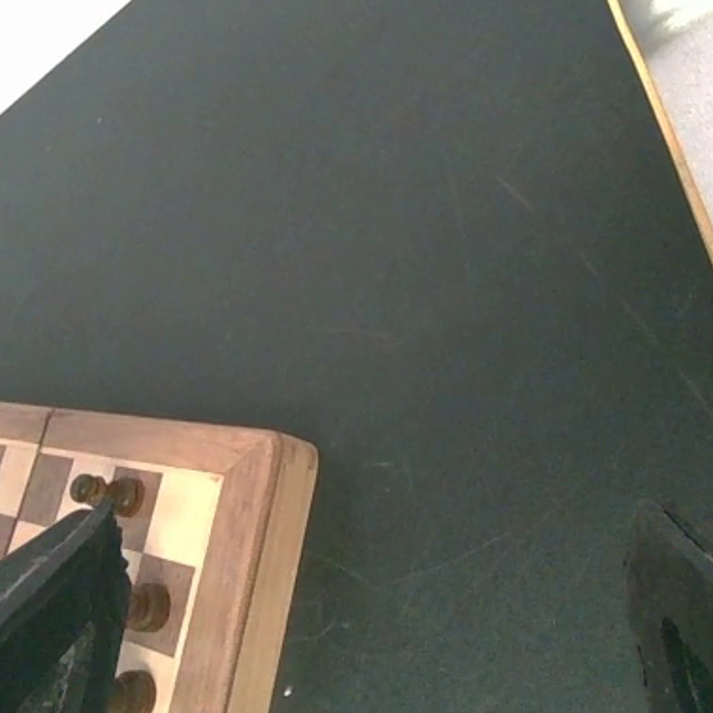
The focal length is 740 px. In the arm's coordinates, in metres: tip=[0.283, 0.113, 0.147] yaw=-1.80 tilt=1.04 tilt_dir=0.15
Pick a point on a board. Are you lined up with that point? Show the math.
Board: at (217, 529)
Where the gripper would land if lowered vertically: (650, 611)
Error right in the image ≈ -0.141 m
Error up in the image ≈ 0.032 m
Image right, in the arm's axes = (cos(yaw), sin(yaw)) = (cos(-1.80), sin(-1.80)) = (-0.227, -0.974)
Image up, in the arm's axes = (-sin(yaw), cos(yaw)) = (0.974, -0.227)
Move = error right * image right + error up * image up = -0.141 * (-0.227, -0.974) + 0.032 * (0.974, -0.227) = (0.063, 0.130) m
Target = tip + move = (0.283, 0.113) + (0.063, 0.130) = (0.346, 0.243) m
Distance to move = sqrt(0.063^2 + 0.130^2) = 0.144 m
Lined up (within 0.02 m)? 0.144 >= 0.02, so no
